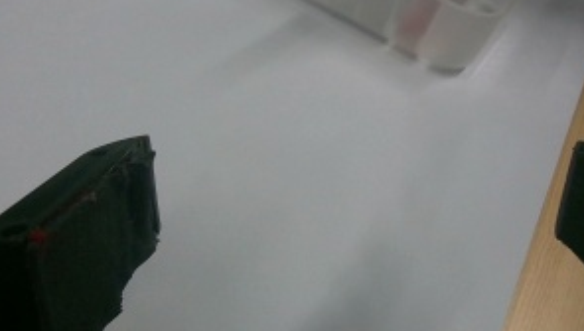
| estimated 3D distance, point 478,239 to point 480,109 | 9.9 centimetres |
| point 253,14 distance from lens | 29.5 centimetres |
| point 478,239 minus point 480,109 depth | -6.2 centimetres |
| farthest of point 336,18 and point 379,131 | point 336,18 |
